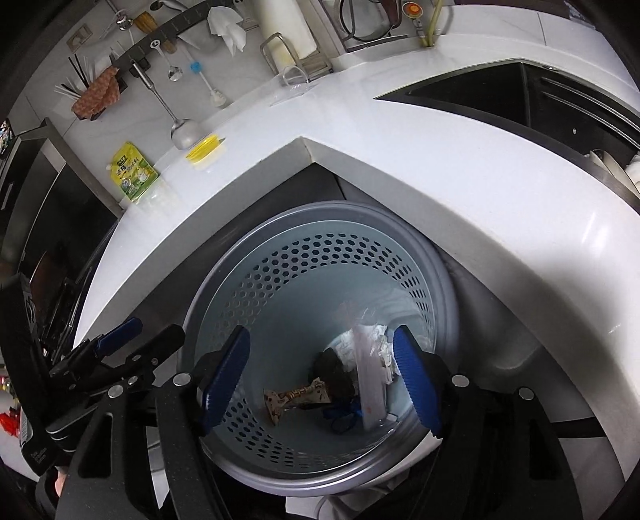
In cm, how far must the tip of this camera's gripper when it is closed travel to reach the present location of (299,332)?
25.2

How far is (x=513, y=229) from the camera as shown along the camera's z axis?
78mm

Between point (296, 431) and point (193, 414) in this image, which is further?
point (296, 431)

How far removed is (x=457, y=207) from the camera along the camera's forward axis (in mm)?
96

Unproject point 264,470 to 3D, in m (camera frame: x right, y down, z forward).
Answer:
(-0.042, 0.146, 0.135)

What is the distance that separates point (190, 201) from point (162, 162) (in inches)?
21.84

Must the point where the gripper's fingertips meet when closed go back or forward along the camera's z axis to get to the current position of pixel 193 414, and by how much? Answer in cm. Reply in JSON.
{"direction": "back", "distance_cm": 6.9}

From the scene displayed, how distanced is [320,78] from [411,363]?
25.12 inches

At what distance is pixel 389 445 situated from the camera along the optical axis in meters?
0.111

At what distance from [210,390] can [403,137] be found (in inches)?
7.17

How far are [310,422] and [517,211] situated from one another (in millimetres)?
338

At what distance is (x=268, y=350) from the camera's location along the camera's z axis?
339 mm

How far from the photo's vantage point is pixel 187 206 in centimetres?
24.8

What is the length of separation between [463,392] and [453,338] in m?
0.070

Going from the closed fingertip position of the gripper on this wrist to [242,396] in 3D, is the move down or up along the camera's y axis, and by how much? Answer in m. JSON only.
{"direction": "down", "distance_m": 0.113}

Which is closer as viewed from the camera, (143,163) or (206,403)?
(206,403)

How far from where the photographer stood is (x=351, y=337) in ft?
1.283

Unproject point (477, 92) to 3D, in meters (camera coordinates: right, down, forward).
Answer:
(0.157, -0.182, 0.158)

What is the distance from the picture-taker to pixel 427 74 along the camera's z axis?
0.232 meters

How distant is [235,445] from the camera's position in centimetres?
16.5

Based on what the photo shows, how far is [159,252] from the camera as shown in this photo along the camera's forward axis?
229 mm

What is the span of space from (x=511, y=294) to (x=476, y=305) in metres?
0.054

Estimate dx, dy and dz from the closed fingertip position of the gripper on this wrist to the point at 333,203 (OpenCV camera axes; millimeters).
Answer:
(10, -105, 107)

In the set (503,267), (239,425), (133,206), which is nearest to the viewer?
(503,267)

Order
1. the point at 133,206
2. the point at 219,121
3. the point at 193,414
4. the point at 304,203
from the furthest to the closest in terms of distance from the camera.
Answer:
1. the point at 219,121
2. the point at 133,206
3. the point at 304,203
4. the point at 193,414

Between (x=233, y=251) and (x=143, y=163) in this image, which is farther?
(x=143, y=163)

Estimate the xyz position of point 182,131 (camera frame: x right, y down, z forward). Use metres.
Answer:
(-0.393, -0.399, 0.528)
